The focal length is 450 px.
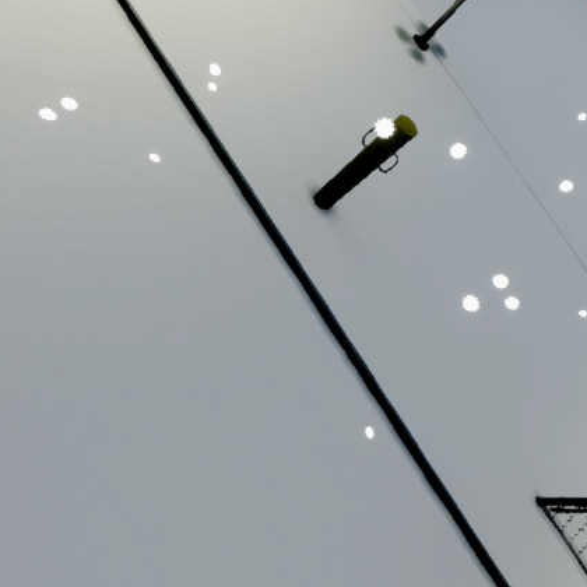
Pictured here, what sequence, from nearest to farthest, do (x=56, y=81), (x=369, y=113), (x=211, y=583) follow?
(x=211, y=583) < (x=56, y=81) < (x=369, y=113)

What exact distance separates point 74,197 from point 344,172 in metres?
2.39

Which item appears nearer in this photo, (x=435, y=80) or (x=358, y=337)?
(x=358, y=337)

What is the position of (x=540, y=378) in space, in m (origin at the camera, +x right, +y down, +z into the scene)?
(2.87, 1.00, 5.65)

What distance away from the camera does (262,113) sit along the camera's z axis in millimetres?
4659

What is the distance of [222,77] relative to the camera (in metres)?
4.54

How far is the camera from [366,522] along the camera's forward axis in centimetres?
374

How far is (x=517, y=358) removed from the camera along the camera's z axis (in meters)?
5.54

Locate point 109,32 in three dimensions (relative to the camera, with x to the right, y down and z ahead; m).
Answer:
(-1.77, -2.49, 4.12)

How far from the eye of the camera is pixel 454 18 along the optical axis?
9.28 metres

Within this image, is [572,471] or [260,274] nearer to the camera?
[260,274]

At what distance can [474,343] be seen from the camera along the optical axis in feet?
17.0

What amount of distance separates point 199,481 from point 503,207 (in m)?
5.79

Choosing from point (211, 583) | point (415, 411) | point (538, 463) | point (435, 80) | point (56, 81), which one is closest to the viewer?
point (211, 583)

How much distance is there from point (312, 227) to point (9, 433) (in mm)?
3092

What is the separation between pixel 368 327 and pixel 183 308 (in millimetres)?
1812

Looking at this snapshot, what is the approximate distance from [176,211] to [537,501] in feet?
14.9

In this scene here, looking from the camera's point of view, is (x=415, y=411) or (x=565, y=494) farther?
(x=565, y=494)

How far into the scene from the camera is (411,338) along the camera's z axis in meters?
4.65

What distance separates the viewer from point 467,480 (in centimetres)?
435

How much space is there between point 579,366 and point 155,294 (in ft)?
18.4

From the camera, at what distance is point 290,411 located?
3.72m

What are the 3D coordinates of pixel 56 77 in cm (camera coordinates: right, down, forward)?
(-202, -184, 361)
